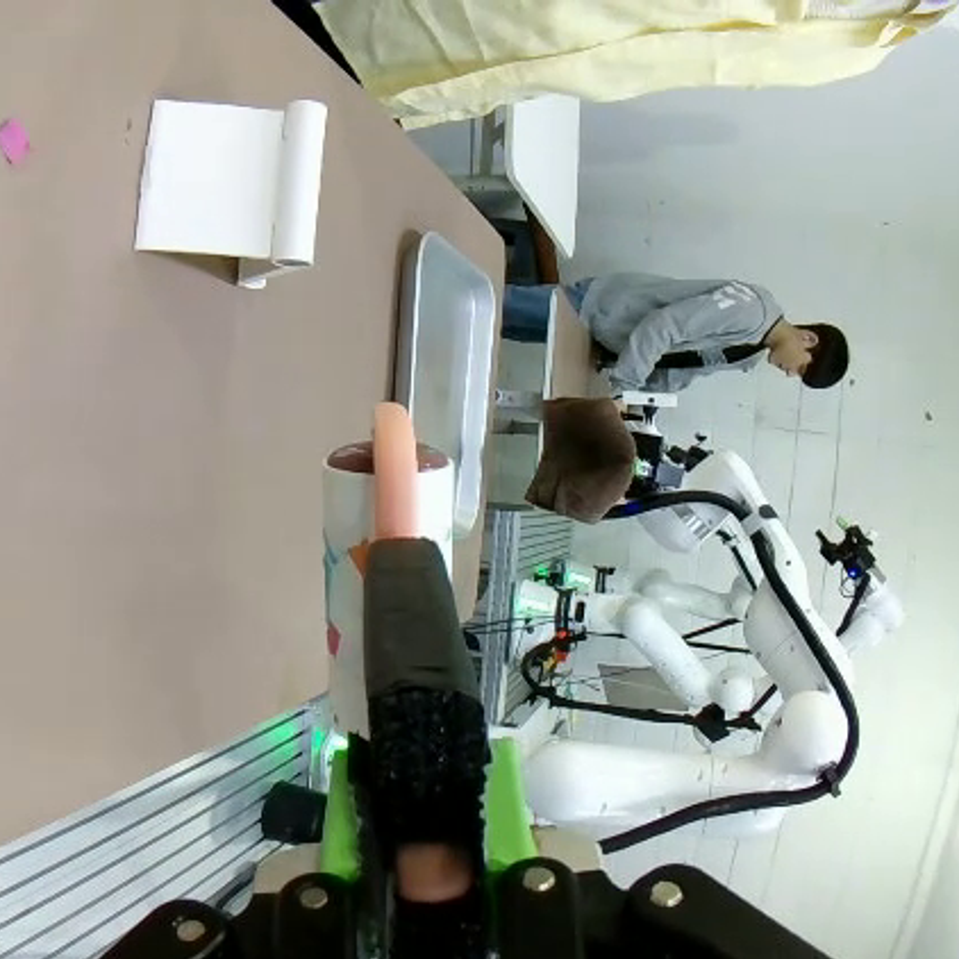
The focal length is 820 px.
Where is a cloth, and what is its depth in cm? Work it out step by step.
Position in the image: (587, 460)
Edge pixels: (572, 517), (596, 399)
Apparent span = sqrt((596 - 572)**2 + (517 - 399)**2) = 120 px
Actual span ~ 14.9 cm
Distance from the camera = focal length * actual span / apparent span = 820 * 14.9 / 120 = 101.8 cm
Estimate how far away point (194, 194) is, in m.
0.46
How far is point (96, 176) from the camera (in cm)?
41.4
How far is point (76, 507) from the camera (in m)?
0.45
